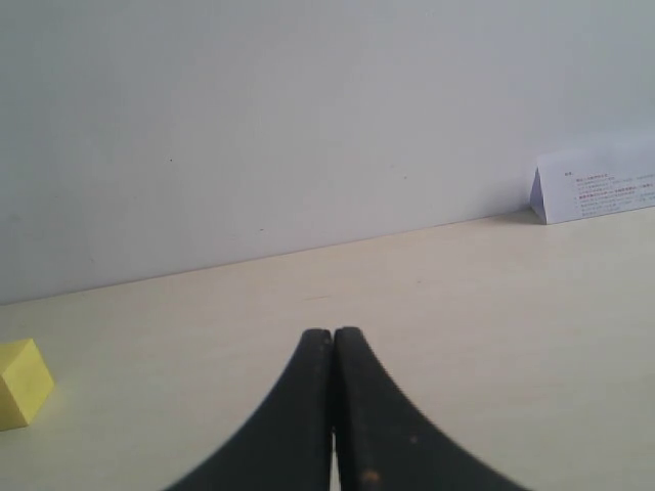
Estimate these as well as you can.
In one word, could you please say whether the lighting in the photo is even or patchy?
Even
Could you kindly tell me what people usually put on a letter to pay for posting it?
A postage stamp
How far away does the point at (504, 122) sit from the point where this was shot, in millimetres? Digits only.
657
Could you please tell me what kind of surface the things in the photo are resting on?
A flat, light beige surface
camera to the point at (568, 213) longer than camera to the point at (75, 431)?
yes
Could you estimate how far the white folded card at (600, 184) is from the camera, in millimetres? Digits only.
645
Please estimate how far the point at (568, 213) lies from the white folded card at (600, 184). I need it in millimetres. Digits only.
55
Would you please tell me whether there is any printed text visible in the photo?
Yes, there is.
